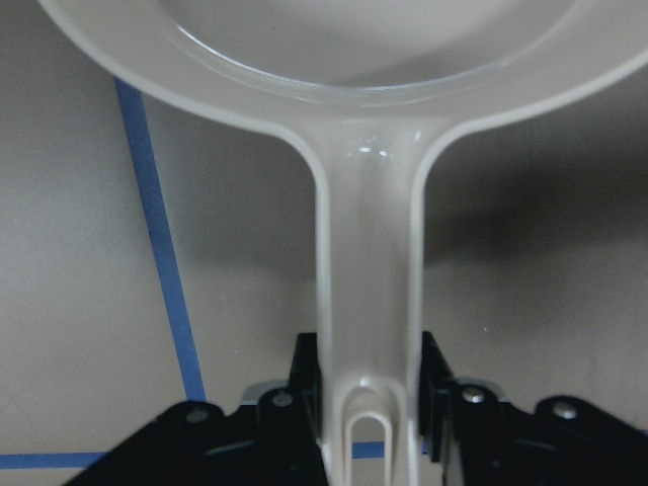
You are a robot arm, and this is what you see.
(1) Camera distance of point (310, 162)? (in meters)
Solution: approximately 0.143 m
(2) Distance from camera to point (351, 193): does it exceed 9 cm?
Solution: yes
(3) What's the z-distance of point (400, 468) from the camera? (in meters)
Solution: approximately 0.151 m
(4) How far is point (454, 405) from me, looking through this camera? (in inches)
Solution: approximately 4.2 in
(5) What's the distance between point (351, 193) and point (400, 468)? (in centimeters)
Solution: approximately 8.9 cm
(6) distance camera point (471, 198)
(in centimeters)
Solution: approximately 19.6 cm
